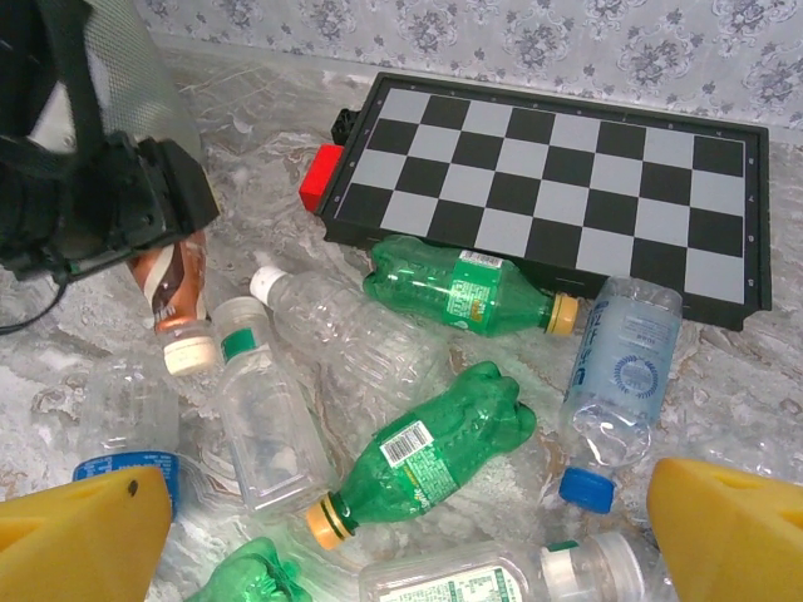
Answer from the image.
Does the green bottle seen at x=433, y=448 lie closer to the camera than the small red block seen at x=314, y=187, or farther from it?
(A) farther
(B) closer
(B) closer

To move the green bottle seen at x=433, y=448 onto the spot where the checkerboard seen at x=586, y=193 is, which way and how far in camera left/right, up/down and forward/back?
(A) left: 5.2 inches, up: 7.1 inches and forward: 3.9 inches
(B) right: 5.2 inches, up: 7.1 inches and forward: 3.9 inches
(C) left: 5.2 inches, down: 7.1 inches and forward: 3.9 inches
(D) right: 5.2 inches, down: 7.1 inches and forward: 3.9 inches
(B) right: 5.2 inches, up: 7.1 inches and forward: 3.9 inches

Is the tool center point of the end effector to the left of the yellow cap seen at x=565, y=310?
(A) No
(B) Yes
(B) Yes

